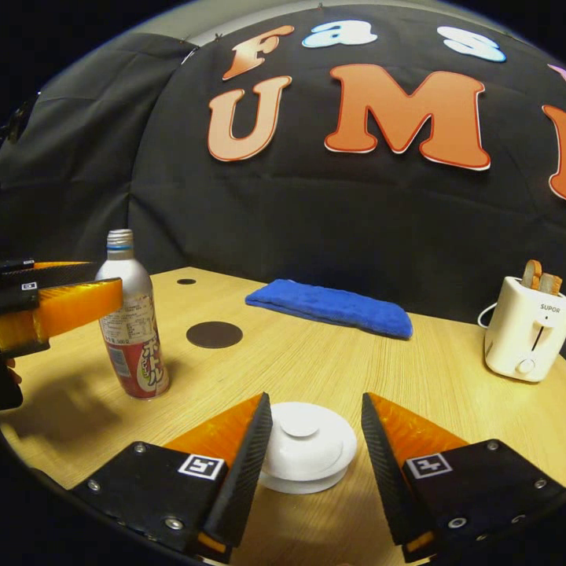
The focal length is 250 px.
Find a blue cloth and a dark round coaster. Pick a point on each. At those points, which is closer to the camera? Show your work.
Blue cloth: at (316, 303), depth ≈ 55.6 cm
Dark round coaster: at (211, 335), depth ≈ 41.1 cm
Compare the depths: 41.1 < 55.6
Closer to the camera: dark round coaster
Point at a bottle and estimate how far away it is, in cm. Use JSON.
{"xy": [131, 323], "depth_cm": 19.6}
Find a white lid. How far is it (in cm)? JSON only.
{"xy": [313, 439], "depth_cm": 13.1}
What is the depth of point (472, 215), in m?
0.442
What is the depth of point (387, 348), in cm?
42.1
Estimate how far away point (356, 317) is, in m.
0.506
